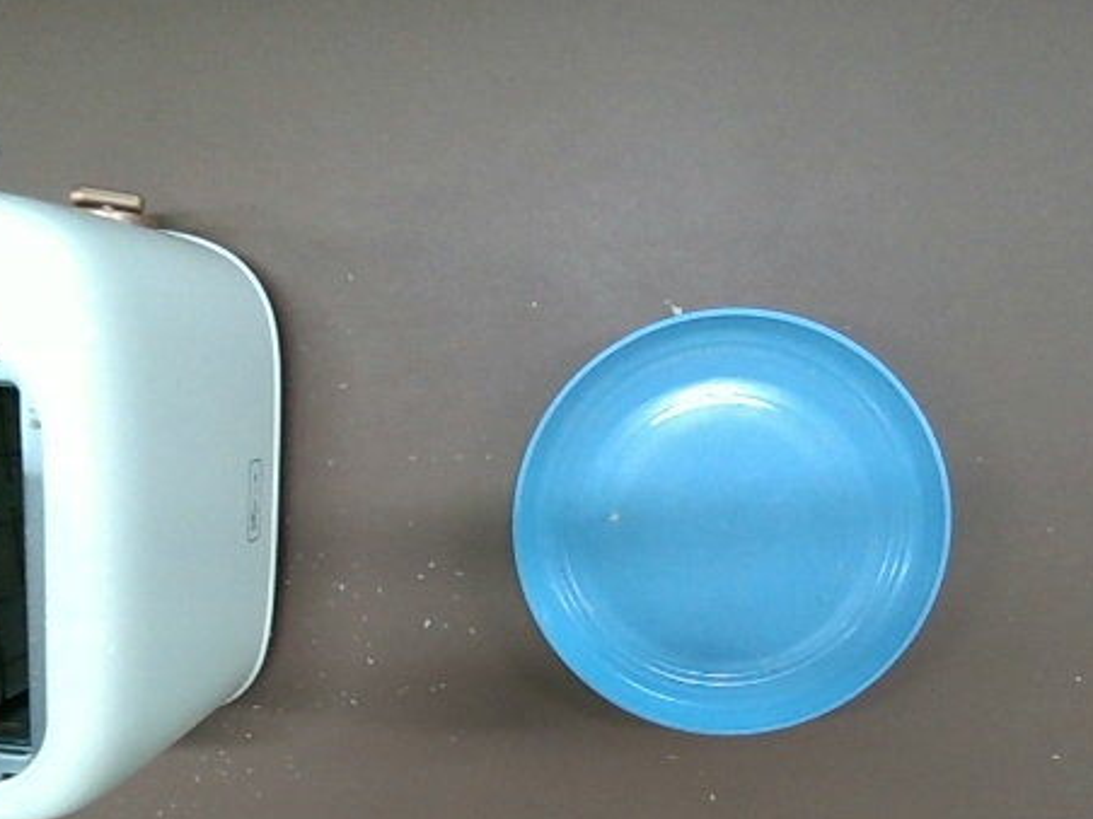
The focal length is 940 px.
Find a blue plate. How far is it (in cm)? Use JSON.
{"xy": [731, 525], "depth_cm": 44.7}
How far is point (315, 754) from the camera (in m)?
0.491
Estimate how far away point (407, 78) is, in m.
0.425
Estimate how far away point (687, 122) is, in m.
0.421
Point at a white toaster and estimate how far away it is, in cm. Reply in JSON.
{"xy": [134, 438], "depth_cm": 31.6}
